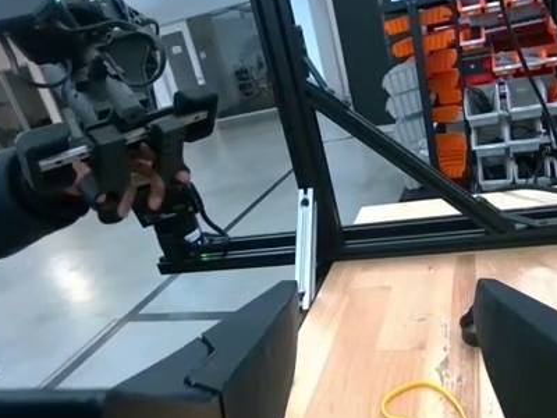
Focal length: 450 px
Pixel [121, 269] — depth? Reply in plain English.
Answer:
The estimated depth of pixel [121, 269] from the camera is 10.5ft.
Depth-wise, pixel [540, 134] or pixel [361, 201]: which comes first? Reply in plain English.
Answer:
When pixel [540, 134] and pixel [361, 201] are compared by distance to the camera, the closer is pixel [540, 134].
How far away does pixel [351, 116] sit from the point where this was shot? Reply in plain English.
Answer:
The distance from the camera to pixel [351, 116] is 1.7ft.
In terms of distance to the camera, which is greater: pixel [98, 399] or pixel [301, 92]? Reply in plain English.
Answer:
Of pixel [98, 399] and pixel [301, 92], the more distant from the viewpoint is pixel [301, 92].
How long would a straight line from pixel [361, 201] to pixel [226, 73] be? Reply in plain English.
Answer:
As the crow flies, pixel [361, 201] to pixel [226, 73] is 9.8ft.
